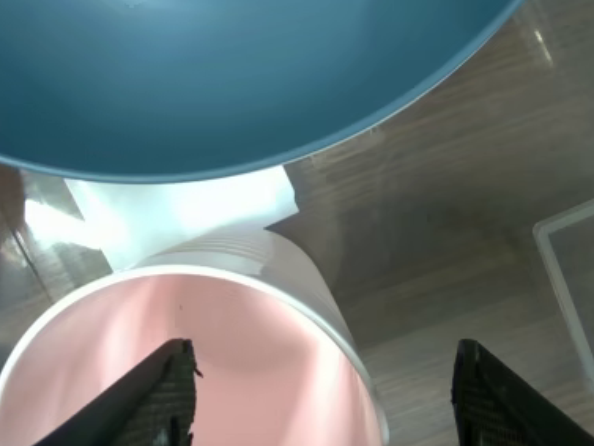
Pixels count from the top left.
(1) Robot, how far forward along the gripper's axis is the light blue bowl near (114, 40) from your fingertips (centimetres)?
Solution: 8.0
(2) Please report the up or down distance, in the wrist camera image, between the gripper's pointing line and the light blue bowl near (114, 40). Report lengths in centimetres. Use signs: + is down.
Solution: -4.5
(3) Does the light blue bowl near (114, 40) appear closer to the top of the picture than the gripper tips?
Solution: yes
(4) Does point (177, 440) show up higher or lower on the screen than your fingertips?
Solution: lower
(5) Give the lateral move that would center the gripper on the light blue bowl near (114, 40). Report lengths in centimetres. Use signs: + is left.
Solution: +6.1
